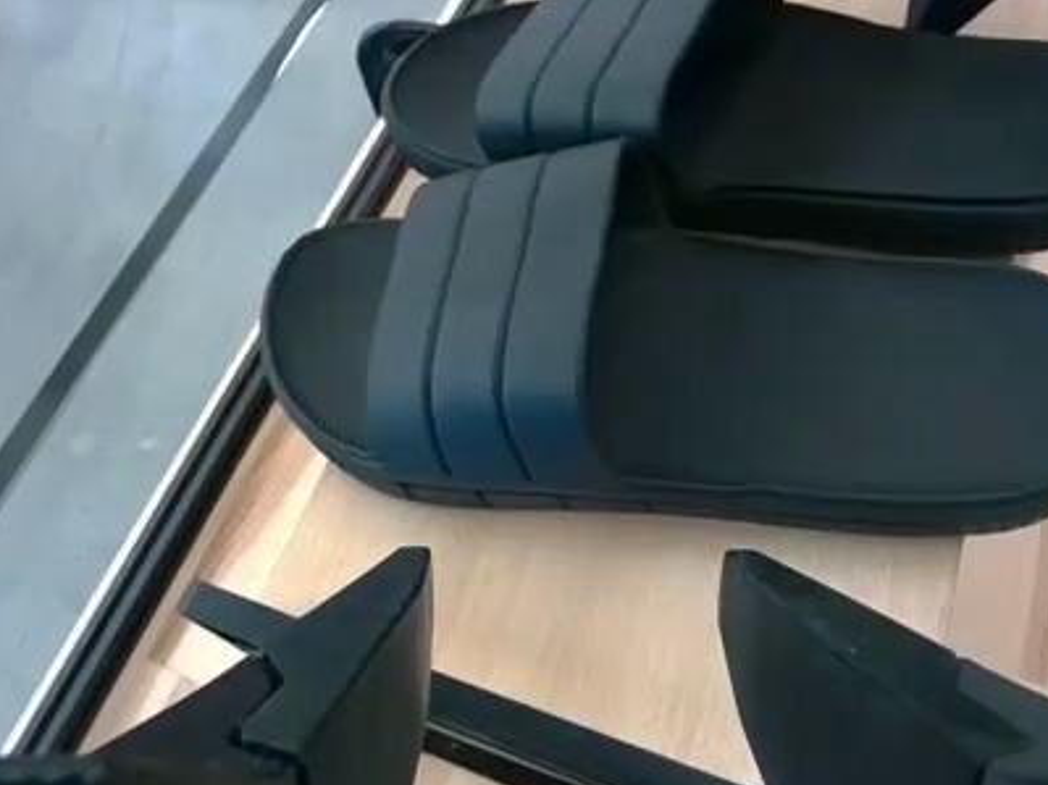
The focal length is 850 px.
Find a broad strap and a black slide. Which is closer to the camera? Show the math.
Broad strap: pixel (479, 426), depth ≈ 24.9 cm
Black slide: pixel (857, 135), depth ≈ 28.7 cm
Compare the depths: 24.9 < 28.7
Answer: broad strap
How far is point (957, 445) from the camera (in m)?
0.23
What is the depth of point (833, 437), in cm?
24.5
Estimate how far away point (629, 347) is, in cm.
26.9
